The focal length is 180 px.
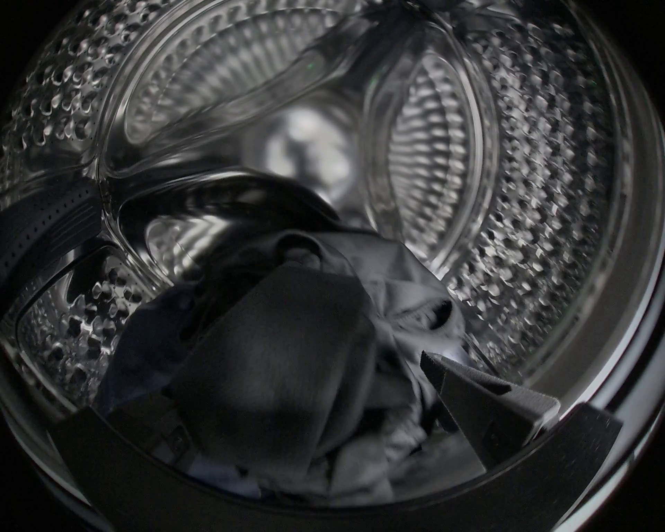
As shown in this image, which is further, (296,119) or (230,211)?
(230,211)

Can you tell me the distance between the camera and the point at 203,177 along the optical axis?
4.78 inches

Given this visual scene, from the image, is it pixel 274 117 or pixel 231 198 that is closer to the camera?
pixel 274 117

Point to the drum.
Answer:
(548,180)

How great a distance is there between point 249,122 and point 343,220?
4.60 inches

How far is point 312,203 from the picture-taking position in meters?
0.151

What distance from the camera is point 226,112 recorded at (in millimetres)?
105

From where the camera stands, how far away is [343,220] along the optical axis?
0.164m

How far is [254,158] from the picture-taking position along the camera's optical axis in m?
0.128

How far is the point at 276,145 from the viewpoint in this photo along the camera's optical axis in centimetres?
12.6

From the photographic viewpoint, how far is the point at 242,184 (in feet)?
0.427

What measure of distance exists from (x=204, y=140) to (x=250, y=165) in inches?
1.97

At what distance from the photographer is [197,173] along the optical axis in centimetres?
12.4

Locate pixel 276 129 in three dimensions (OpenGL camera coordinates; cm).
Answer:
(-4.4, 10.9, -11.9)

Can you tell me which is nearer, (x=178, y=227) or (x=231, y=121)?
(x=231, y=121)

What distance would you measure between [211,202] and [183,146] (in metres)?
0.059

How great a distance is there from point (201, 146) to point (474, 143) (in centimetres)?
32.5

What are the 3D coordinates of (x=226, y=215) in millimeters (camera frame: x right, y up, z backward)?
(-103, 49, -158)
